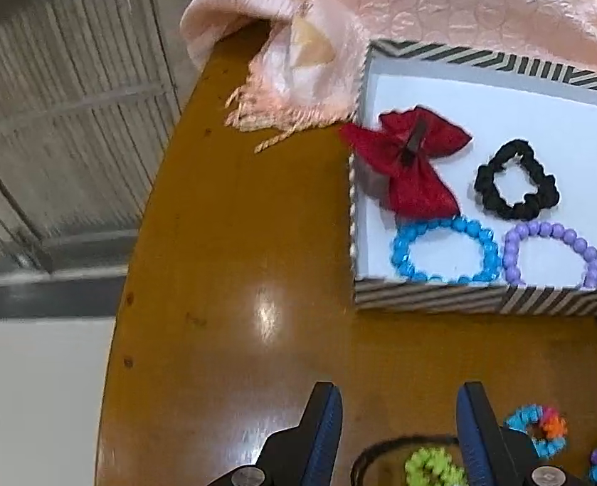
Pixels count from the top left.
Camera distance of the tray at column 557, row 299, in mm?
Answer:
Approximately 198 millimeters
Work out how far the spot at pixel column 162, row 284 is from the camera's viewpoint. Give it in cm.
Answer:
Approximately 26.3 centimeters
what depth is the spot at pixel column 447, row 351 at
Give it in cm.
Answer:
Approximately 21.7 centimeters
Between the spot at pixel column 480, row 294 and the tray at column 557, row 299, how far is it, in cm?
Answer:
Approximately 4.5 centimeters
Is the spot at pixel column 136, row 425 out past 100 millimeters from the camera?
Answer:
Yes
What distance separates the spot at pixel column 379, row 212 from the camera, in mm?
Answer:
Approximately 270 millimeters
